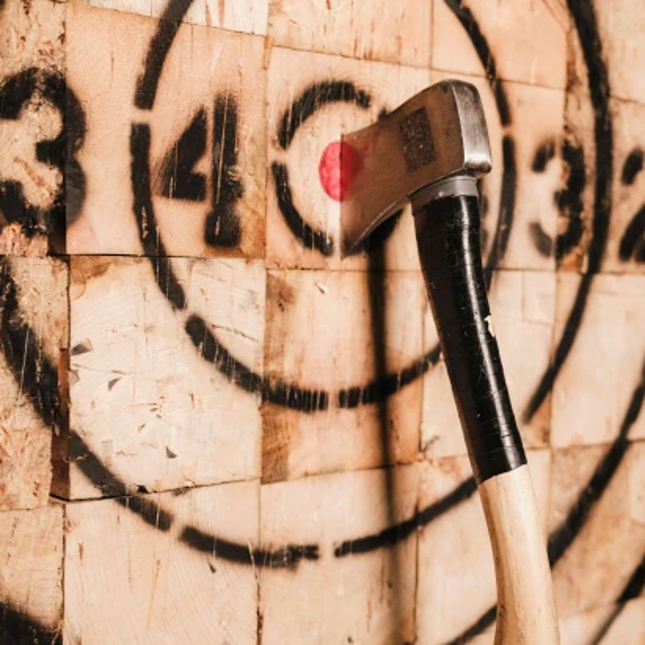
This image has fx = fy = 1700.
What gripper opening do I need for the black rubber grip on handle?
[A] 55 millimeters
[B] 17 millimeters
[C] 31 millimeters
C
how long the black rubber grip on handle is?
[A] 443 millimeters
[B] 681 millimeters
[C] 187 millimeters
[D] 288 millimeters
C
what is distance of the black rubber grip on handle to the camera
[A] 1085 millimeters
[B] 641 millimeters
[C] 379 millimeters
A
